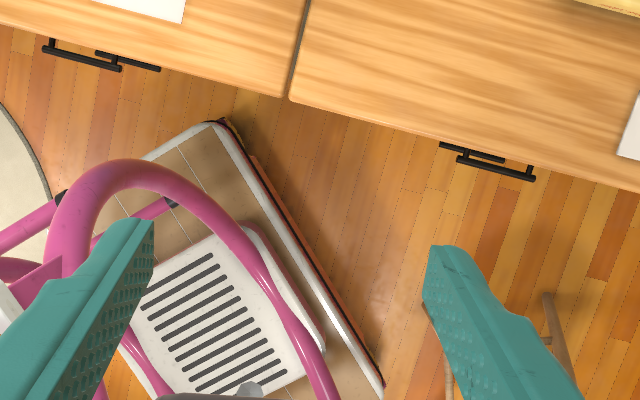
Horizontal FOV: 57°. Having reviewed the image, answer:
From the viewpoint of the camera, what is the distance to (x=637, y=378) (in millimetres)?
1550

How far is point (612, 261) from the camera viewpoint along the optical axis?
1488 millimetres

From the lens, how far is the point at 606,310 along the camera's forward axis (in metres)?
1.516

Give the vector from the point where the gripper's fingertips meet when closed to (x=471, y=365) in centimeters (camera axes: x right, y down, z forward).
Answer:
(4.0, 1.9, -4.1)

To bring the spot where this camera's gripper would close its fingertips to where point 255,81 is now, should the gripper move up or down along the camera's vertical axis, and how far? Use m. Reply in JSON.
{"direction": "up", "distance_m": 0.144}

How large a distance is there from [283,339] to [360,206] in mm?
398

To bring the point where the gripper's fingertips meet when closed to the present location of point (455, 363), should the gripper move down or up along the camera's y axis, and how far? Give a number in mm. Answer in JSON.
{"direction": "down", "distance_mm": 21}

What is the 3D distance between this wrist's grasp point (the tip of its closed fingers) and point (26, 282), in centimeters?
48.7

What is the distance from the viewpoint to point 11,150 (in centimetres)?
151.0

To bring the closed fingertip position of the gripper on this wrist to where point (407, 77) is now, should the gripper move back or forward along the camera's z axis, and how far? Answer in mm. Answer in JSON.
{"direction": "forward", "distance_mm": 455}

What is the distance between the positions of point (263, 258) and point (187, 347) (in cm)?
27.3

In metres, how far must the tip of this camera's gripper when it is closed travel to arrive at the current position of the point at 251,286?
1.124

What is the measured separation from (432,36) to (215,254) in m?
0.785

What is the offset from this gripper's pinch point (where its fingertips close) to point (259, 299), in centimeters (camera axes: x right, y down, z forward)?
(-12.3, 19.9, 110.8)

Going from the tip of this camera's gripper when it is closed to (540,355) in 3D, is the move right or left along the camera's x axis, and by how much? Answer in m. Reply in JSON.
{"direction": "right", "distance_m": 0.052}

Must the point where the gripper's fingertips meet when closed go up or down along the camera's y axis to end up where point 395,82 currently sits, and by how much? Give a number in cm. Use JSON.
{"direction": "up", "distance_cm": 14.1}

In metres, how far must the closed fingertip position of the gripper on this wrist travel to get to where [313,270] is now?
1.218

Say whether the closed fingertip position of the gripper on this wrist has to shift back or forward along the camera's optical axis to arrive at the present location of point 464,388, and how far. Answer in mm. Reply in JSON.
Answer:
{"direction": "back", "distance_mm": 40}

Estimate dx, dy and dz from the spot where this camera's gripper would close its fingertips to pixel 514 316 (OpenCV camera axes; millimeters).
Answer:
(51, 9, -36)

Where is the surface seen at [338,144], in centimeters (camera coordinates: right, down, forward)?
(4.6, -13.8, 146.4)
